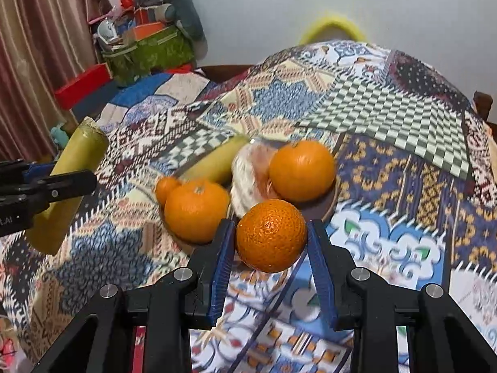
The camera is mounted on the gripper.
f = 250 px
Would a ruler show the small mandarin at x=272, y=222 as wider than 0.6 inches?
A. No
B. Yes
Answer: B
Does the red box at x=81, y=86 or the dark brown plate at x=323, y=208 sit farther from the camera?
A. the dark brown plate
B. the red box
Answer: B
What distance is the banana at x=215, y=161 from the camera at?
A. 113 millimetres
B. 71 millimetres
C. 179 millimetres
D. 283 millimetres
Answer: D
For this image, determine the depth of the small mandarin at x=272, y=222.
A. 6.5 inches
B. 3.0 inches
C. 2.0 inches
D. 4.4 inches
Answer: D
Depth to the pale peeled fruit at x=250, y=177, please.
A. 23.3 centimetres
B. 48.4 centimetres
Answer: A
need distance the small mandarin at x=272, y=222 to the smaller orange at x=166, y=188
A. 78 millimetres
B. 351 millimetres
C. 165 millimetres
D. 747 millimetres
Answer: C
